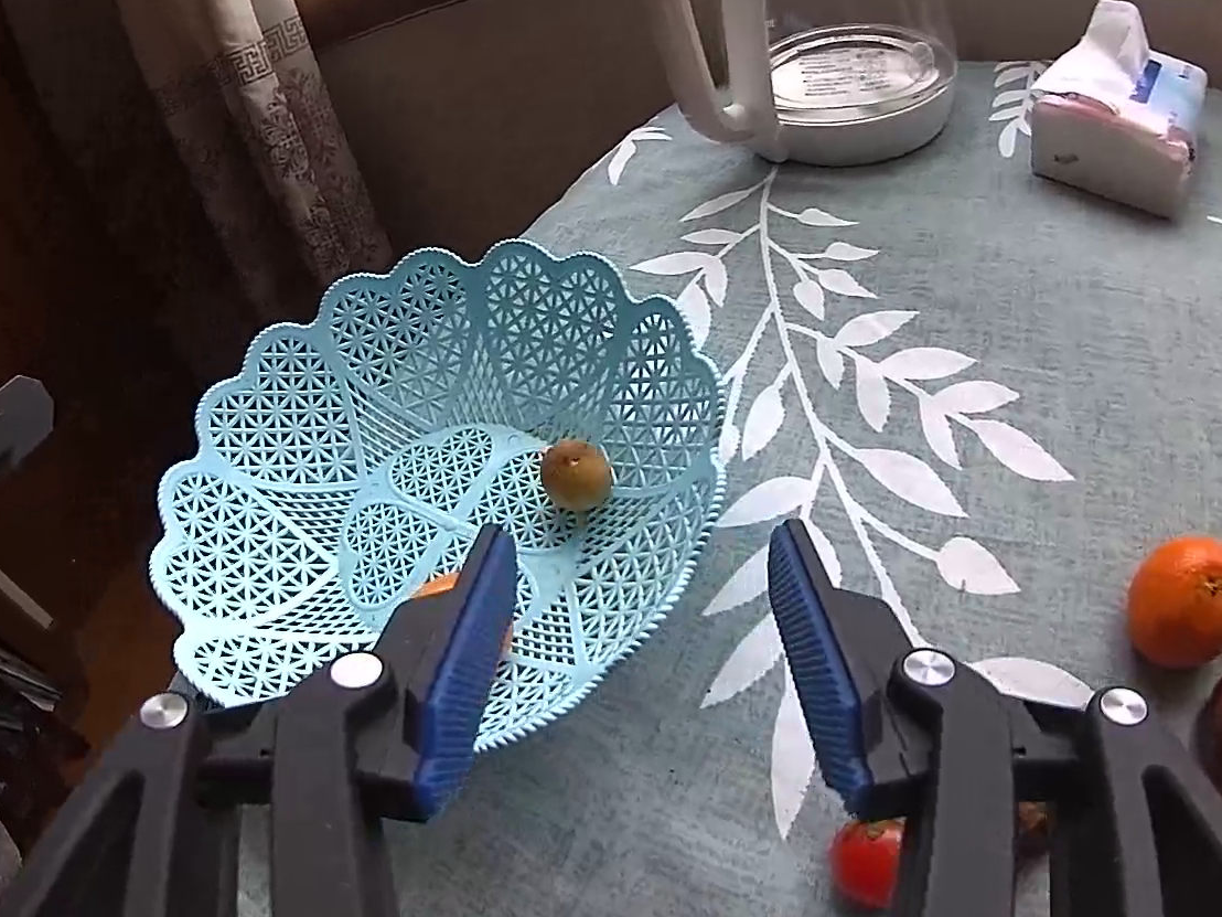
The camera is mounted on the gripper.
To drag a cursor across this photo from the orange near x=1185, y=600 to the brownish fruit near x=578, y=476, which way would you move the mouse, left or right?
left
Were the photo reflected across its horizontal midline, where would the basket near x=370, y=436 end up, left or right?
left
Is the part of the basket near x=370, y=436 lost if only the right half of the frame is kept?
yes
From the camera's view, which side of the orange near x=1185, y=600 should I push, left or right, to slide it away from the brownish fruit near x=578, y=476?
left
